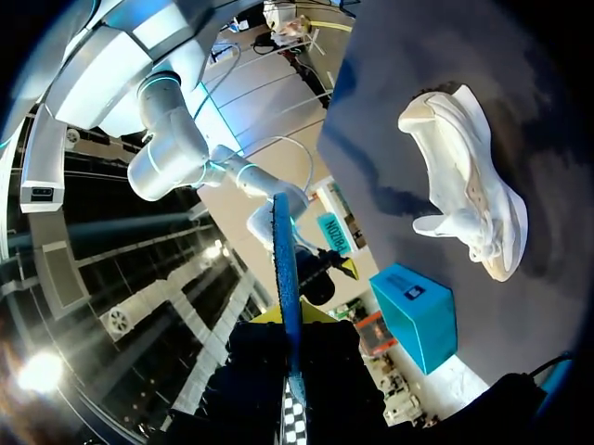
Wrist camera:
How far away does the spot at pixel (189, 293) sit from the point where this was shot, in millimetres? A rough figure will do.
about 4884 millimeters
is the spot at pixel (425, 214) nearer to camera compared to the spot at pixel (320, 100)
yes
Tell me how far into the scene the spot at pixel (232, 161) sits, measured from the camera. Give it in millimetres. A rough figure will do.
about 590 millimeters
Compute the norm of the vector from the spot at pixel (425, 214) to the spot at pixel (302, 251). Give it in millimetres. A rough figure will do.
about 314 millimeters
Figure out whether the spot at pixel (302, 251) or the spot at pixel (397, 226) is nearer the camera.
the spot at pixel (302, 251)
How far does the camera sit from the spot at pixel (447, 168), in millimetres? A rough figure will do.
about 205 millimeters
